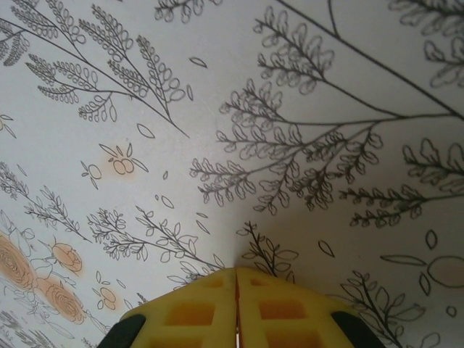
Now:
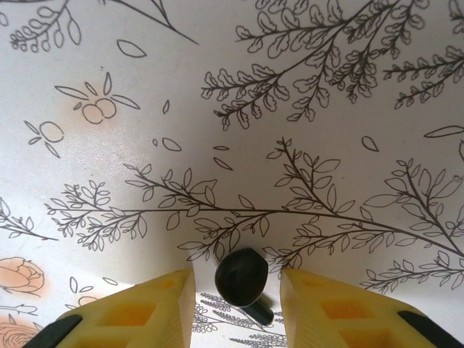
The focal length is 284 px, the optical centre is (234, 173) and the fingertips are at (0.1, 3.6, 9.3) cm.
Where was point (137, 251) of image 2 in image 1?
[140, 269]
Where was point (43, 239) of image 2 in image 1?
[83, 239]
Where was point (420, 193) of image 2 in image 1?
[377, 308]
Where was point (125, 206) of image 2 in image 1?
[134, 235]
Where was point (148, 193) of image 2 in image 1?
[150, 231]
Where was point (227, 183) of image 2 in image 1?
[205, 242]
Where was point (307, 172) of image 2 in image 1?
[269, 254]
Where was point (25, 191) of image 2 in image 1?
[77, 205]
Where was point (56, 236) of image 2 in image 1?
[91, 240]
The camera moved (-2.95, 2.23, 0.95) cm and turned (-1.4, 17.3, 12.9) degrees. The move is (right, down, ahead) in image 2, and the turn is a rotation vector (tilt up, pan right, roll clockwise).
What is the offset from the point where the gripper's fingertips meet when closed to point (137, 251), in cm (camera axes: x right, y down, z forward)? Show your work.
Match in image 1: (140, 269)
Lens distortion: small
With the camera's turn undone = (140, 269) rotated by (1.4, -17.3, -12.9) degrees = (62, 307)
Disparity in x = 62 − 137 = -75 px
Pixels from centre = 62 − 234 = -172 px
Depth = (focal length × move right − pixels from centre × move ahead) ÷ disparity = (284 × (-2.95) − (-172) × 0.95) ÷ (-75) = (-837.8 − (-163.4)) ÷ (-75) = -674.4 ÷ (-75) = 9.0 cm
Right of the camera = (x − centre x) × depth ÷ focal length = (137 − 234) × 9.0 ÷ 284 = -3.1 cm
Down from the camera = (y − centre y) × depth ÷ focal length = (251 − 173) × 9.0 ÷ 284 = 2.5 cm
Offset = (right, down, depth) − fingertips = (-3.1, 2.5, 9.0) − (0.1, 3.6, 9.3) = (-3.2, -1.1, -0.3) cm
Between the fingers? maybe
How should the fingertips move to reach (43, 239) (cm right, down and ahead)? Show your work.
Match in image 1: (83, 239)
Lens distortion: small
With the camera's turn undone = (83, 239) rotated by (1.4, -17.3, -12.9) degrees = (-25, 297)
Disparity in x = -25 − 43 = -68 px
Pixels from centre = -25 − 234 = -259 px
Depth = (focal length × move right − pixels from centre × move ahead) ÷ disparity = (284 × (-2.95) − (-259) × 0.95) ÷ (-68) = (-837.8 − (-246.05)) ÷ (-68) = -591.75 ÷ (-68) = 8.7 cm
Right of the camera = (x − centre x) × depth ÷ focal length = (43 − 234) × 8.7 ÷ 284 = -5.9 cm
Down from the camera = (y − centre y) × depth ÷ focal length = (239 − 173) × 8.7 ÷ 284 = 2.0 cm
Offset = (right, down, depth) − fingertips = (-5.9, 2.0, 8.7) − (0.1, 3.6, 9.3) = (-6.0, -1.6, -0.6) cm
Between the fingers? no
